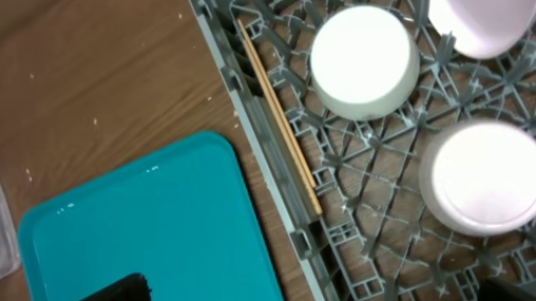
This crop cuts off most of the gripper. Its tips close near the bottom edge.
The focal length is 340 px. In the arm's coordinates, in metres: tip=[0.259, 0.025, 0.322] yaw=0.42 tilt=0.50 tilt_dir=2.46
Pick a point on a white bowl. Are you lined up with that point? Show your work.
White bowl: pixel (363, 51)
Spot straight below the gripper: (378, 200)
Offset right in the image: about -0.009 m
Offset up in the image: about 0.151 m
Image right, in the arm's axes = (cos(yaw), sin(yaw)) = (cos(0.42), sin(0.42)) = (0.913, 0.408)
Image up, in the arm's axes = (-sin(yaw), cos(yaw)) = (-0.408, 0.913)
Move = offset right * image right + offset up * image up = -0.009 * (0.913, 0.408) + 0.151 * (-0.408, 0.913) = (-0.070, 0.134) m
Goal = tip + move = (0.259, 0.025) + (-0.070, 0.134) = (0.189, 0.159) m
Length of the move = sqrt((-0.070)^2 + 0.134^2) = 0.151 m
Lined up (within 0.02 m)? 0.151 >= 0.02, so no
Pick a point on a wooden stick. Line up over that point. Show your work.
Wooden stick: pixel (274, 105)
Spot straight below the gripper: (378, 200)
Offset right in the image: about -0.126 m
Offset up in the image: about 0.117 m
Image right, in the arm's axes = (cos(yaw), sin(yaw)) = (cos(0.42), sin(0.42)) = (0.913, 0.408)
Image up, in the arm's axes = (-sin(yaw), cos(yaw)) = (-0.408, 0.913)
Move = offset right * image right + offset up * image up = -0.126 * (0.913, 0.408) + 0.117 * (-0.408, 0.913) = (-0.163, 0.055) m
Goal = tip + move = (0.259, 0.025) + (-0.163, 0.055) = (0.096, 0.080) m
Length of the move = sqrt((-0.163)^2 + 0.055^2) = 0.172 m
Lined up before moving (within 0.02 m)? 0.172 >= 0.02, so no
